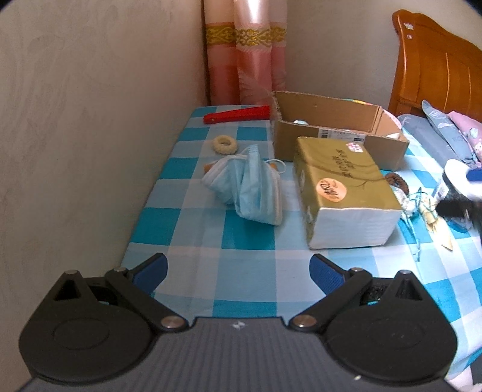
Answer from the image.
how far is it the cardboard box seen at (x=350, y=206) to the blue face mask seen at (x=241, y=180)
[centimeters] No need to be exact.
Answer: about 11 centimeters
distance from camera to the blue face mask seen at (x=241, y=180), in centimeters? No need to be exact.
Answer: about 24 centimeters
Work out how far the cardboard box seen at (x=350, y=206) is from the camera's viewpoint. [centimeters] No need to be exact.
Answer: about 18 centimeters
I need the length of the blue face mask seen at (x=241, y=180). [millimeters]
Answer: about 92 millimeters
